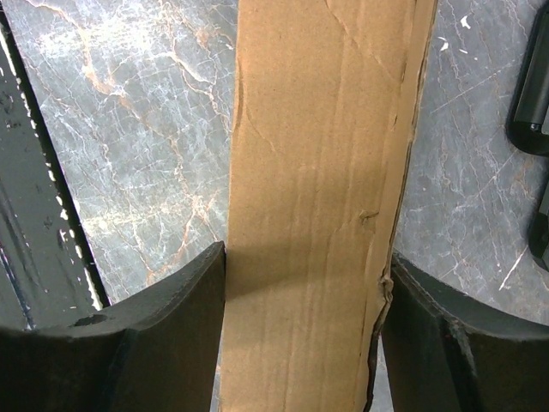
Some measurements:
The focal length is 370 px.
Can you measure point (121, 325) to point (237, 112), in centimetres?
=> approx. 8.3 cm
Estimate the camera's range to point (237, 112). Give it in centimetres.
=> approx. 13.1 cm
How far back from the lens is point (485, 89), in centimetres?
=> approx. 30.9 cm
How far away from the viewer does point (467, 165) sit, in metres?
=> approx. 0.324 m
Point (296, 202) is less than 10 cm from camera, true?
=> no
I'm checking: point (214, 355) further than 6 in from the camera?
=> no
